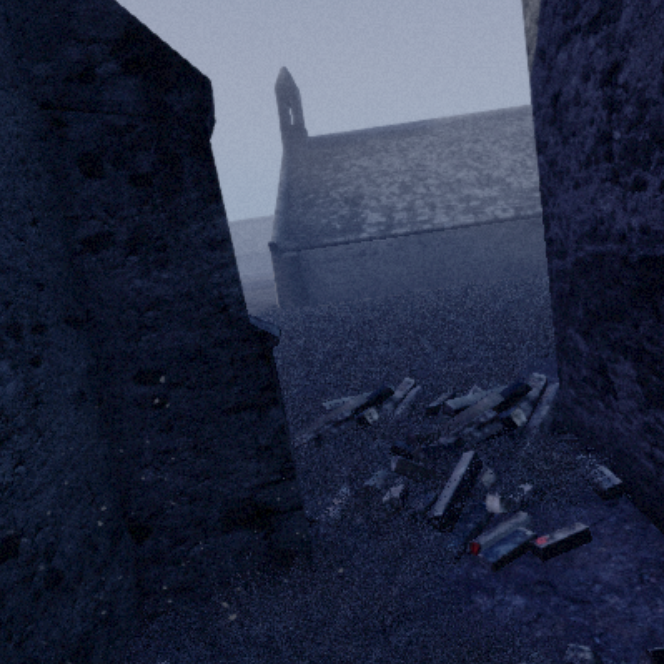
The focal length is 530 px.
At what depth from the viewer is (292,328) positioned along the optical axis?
1635cm

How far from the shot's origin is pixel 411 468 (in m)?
5.45

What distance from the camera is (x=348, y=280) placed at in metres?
25.7

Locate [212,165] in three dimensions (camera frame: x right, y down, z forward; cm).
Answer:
(-83, -119, 377)

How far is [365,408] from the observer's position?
26.0ft

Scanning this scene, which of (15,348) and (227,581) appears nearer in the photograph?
(15,348)

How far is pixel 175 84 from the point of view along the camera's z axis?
11.9ft

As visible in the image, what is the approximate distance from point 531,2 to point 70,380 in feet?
19.3

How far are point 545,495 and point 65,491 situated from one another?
419 centimetres

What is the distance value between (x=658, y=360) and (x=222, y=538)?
364 cm

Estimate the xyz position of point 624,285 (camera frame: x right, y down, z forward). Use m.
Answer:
(2.51, -0.41, 4.36)

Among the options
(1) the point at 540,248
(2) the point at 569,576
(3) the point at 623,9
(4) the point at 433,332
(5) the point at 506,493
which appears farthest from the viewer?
(1) the point at 540,248

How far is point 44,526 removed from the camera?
315 cm

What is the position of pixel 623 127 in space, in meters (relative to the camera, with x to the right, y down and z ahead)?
(2.29, -1.61, 3.94)

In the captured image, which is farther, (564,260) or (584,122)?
(564,260)

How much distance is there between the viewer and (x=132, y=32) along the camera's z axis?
352 centimetres

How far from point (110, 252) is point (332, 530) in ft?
9.60

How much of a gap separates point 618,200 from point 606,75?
101 centimetres

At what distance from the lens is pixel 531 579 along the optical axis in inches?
168

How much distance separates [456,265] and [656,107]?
22.1m

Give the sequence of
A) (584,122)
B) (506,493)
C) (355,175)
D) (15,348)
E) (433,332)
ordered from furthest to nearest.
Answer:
(355,175)
(433,332)
(506,493)
(584,122)
(15,348)

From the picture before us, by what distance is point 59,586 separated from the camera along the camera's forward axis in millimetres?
3227
